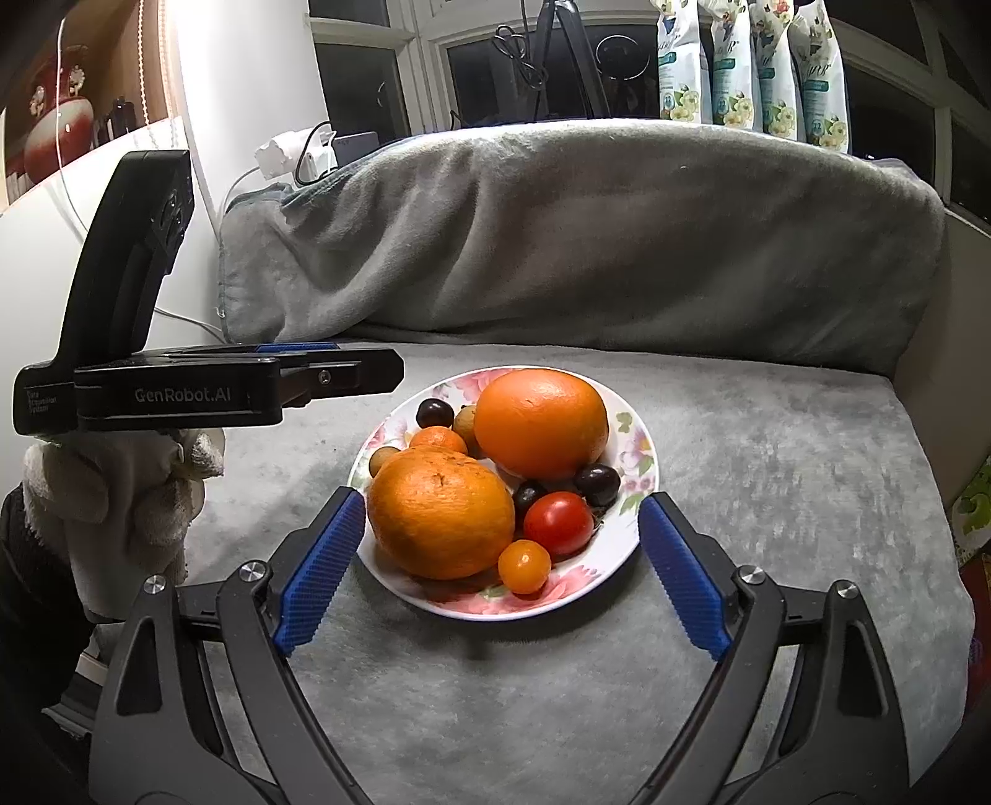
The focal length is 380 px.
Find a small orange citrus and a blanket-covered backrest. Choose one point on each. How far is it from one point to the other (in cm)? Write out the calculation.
Small orange citrus: at (542, 423), depth: about 19.1 cm
Blanket-covered backrest: at (645, 236), depth: about 25.7 cm
Difference in the image plane: about 16.0 cm
Depth difference = 25.7 - 19.1 = 6.6 cm
Straight-line distance = sqrt(difference in the image plane^2 + depth difference^2) = sqrt(16.0^2 + 6.6^2) = 17.3 cm
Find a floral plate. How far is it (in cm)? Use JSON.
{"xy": [480, 596], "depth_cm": 15.8}
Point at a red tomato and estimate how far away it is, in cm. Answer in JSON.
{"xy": [558, 521], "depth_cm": 16.9}
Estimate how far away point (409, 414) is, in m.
0.261
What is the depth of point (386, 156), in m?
0.291
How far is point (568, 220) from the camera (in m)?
0.270
